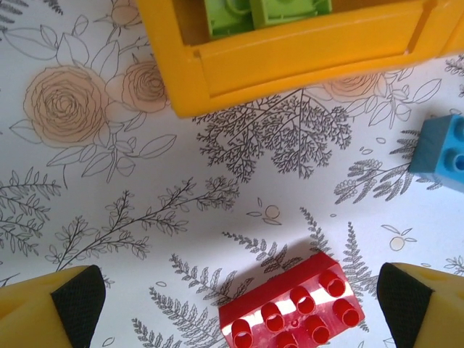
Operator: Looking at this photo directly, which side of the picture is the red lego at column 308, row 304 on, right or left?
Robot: right
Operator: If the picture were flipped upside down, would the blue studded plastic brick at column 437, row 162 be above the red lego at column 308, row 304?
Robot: no
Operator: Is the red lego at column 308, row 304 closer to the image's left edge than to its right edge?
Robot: no
